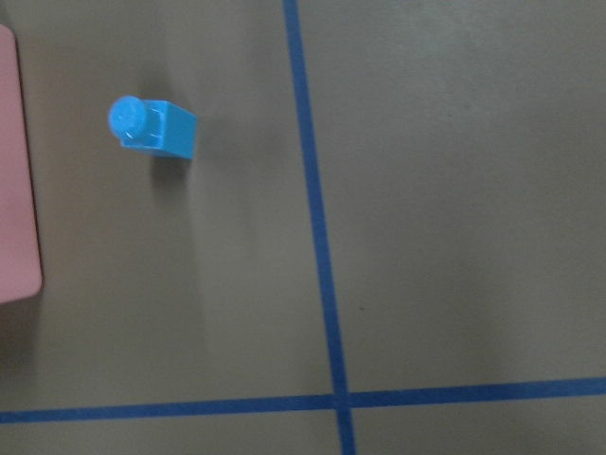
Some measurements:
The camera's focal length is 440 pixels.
**which of the spot at pixel (169, 77) and the spot at pixel (153, 128) does the camera see from farther away**
The spot at pixel (169, 77)

**What distance separates the spot at pixel (228, 425) from the camera?**
About 30.3 cm

**Is the spot at pixel (567, 213) farther from the camera than the spot at pixel (241, 222), or is it the other way around?**
The spot at pixel (241, 222)

**distance the spot at pixel (377, 101) and the spot at pixel (153, 128)**
About 14.2 cm

